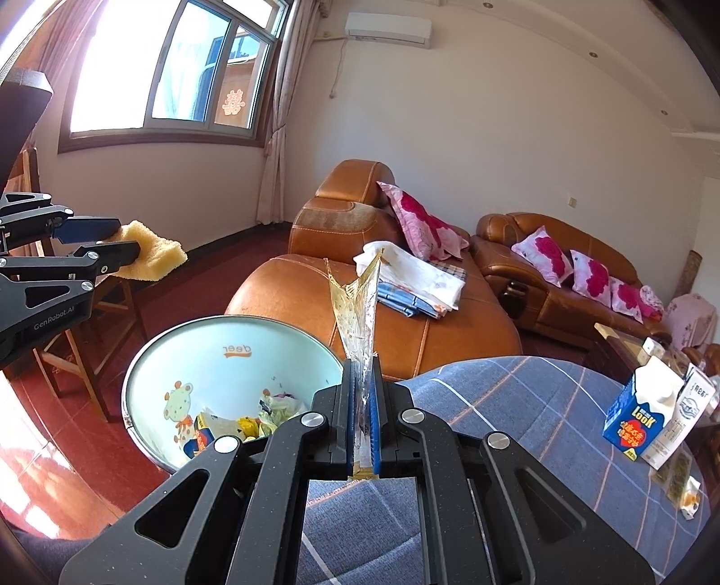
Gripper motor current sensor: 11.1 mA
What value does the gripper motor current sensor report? The gripper motor current sensor reports 11.1 mA.
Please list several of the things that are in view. The view includes brown leather sofas, pink and white cushions, a pale green bin, a checked tablecloth, cartons and an air conditioner.
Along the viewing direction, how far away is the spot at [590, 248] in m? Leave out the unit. 1.88
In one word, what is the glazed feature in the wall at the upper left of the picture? Window
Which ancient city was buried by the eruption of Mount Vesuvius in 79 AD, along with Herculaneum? Pompeii
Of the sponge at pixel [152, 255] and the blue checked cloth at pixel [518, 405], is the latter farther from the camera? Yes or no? Yes
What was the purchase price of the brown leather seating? The price cannot be determined from the photo.
